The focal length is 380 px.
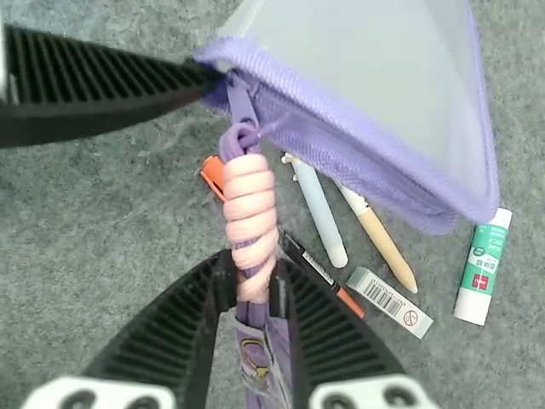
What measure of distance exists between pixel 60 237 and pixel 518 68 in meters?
0.336

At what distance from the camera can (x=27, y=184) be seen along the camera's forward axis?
21.1 cm

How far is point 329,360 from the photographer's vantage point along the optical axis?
87 millimetres

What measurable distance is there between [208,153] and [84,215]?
78 mm

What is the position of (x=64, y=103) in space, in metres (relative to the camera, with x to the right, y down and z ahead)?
(-0.054, -0.025, 0.096)

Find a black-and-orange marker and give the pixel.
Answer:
[317,269]

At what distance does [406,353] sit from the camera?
0.874 feet

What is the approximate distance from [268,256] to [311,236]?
0.425 ft

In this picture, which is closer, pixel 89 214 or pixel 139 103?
pixel 139 103

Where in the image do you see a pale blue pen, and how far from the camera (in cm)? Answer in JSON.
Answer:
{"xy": [319, 214], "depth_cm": 24.5}

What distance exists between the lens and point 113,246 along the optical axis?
0.725ft

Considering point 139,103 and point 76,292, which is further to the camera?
point 76,292

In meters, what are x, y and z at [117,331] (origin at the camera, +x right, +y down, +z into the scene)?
(-0.094, 0.073, 0.221)

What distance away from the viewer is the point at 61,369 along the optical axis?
0.701 ft

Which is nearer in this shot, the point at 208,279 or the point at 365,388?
the point at 365,388

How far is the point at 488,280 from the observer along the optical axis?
261mm

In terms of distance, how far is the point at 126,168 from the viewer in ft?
0.731

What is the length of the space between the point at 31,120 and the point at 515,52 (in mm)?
326

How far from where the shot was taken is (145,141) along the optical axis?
0.225 m

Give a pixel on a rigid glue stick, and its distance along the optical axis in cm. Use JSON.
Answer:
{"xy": [481, 265], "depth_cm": 26.4}

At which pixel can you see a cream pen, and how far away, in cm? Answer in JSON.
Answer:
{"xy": [379, 239], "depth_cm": 25.4}
